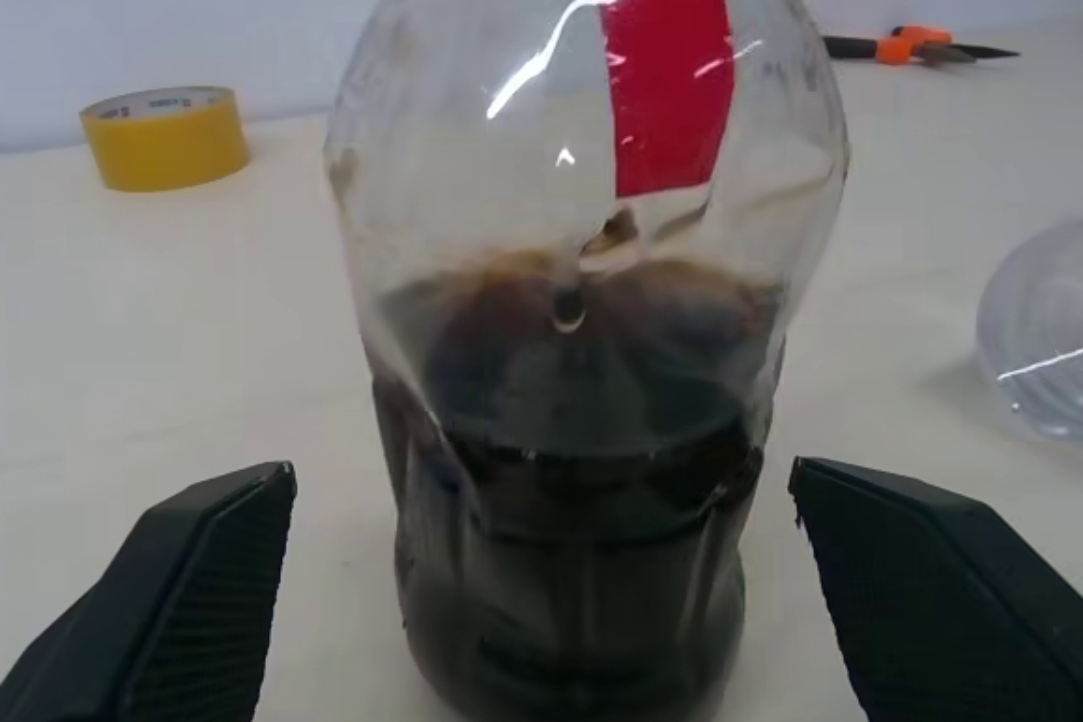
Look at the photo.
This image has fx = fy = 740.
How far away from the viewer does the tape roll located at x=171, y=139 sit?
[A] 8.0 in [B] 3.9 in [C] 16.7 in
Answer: [C] 16.7 in
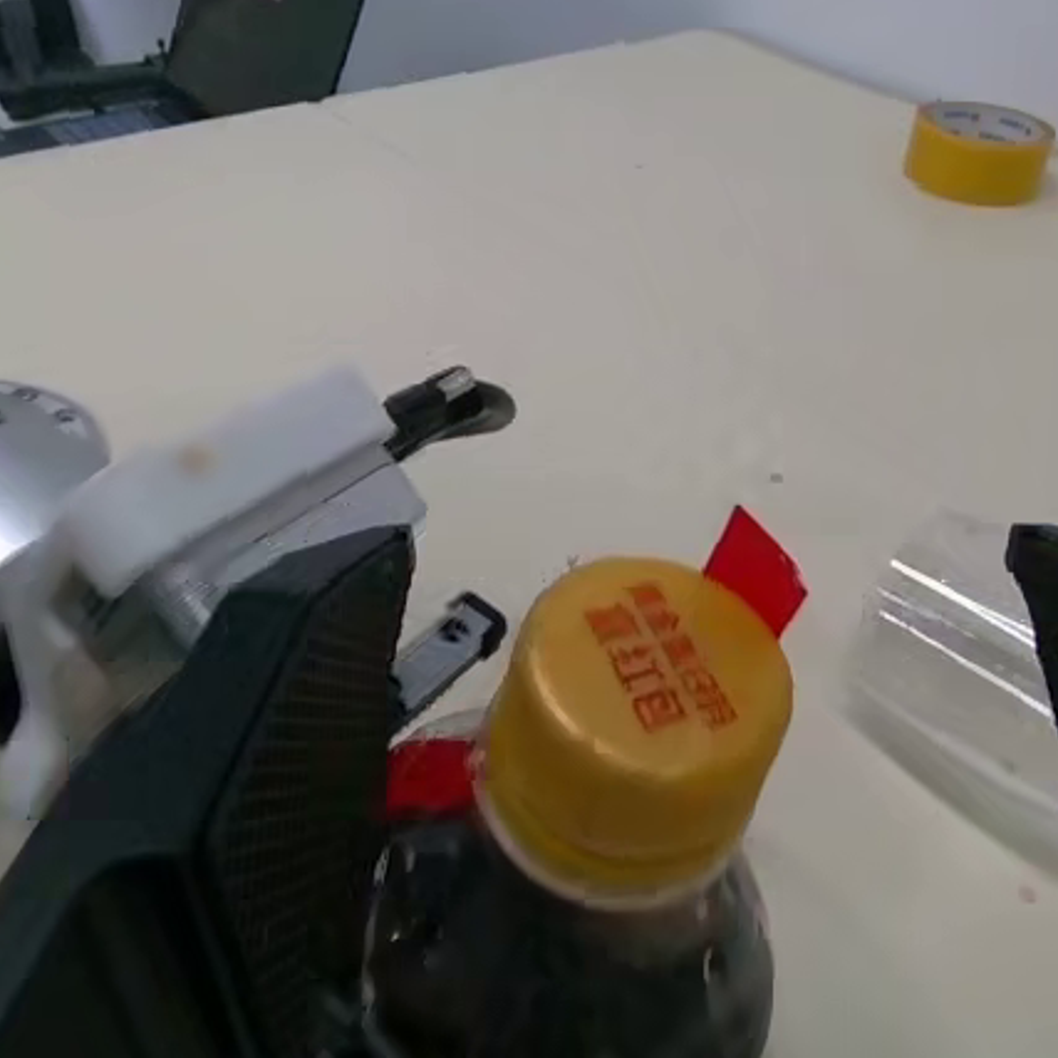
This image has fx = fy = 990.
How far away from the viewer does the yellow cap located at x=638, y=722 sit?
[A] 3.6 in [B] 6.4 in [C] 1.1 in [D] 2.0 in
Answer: [A] 3.6 in
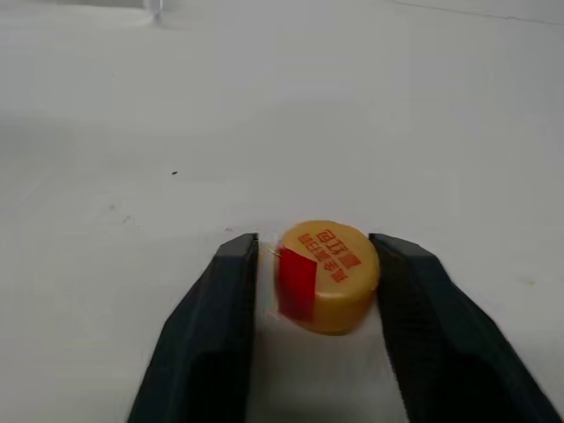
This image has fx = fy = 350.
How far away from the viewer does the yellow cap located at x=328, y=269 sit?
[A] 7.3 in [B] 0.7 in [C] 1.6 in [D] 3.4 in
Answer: [D] 3.4 in
